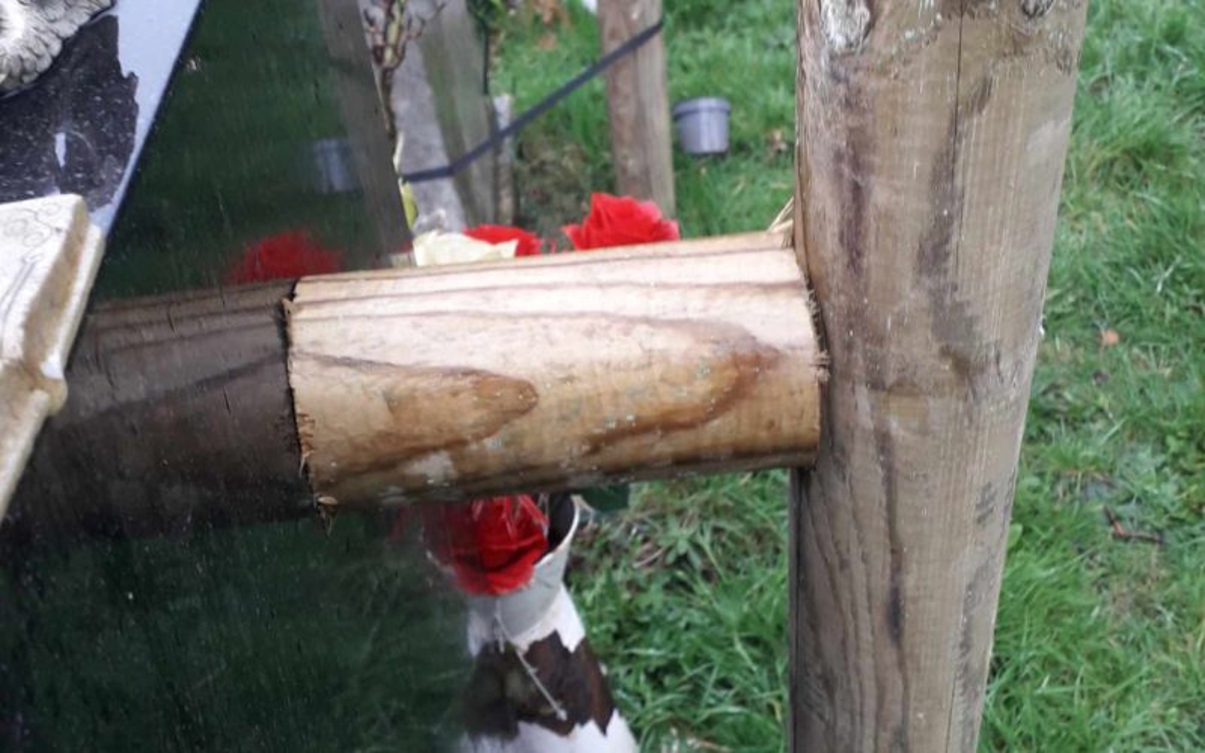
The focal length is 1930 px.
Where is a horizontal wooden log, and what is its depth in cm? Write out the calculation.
Position in the image: (555, 369)
Edges: (292, 392), (817, 351)
Apparent size = √((817 - 292)² + (392 - 351)²) = 527 px
Actual size ≈ 24.4 cm
Distance = focal length · actual size / apparent size = 1930 · 24.4 / 527 = 89.4 cm
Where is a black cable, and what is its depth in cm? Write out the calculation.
Position in the image: (535, 109)
Edges: (405, 181), (665, 24)
Apparent size = √((665 - 405)² + (181 - 24)²) = 304 px
Actual size ≈ 30.3 cm
Distance = focal length · actual size / apparent size = 1930 · 30.3 / 304 = 192.4 cm
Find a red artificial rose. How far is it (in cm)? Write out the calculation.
Position in the image: (488, 541)
Edges: (425, 535), (547, 547)
Apparent size = √((547 - 425)² + (547 - 535)²) = 123 px
Actual size ≈ 8.2 cm
Distance = focal length · actual size / apparent size = 1930 · 8.2 / 123 = 128.7 cm
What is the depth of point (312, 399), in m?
0.891
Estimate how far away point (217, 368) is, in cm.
87.2
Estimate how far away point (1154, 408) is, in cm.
181.8
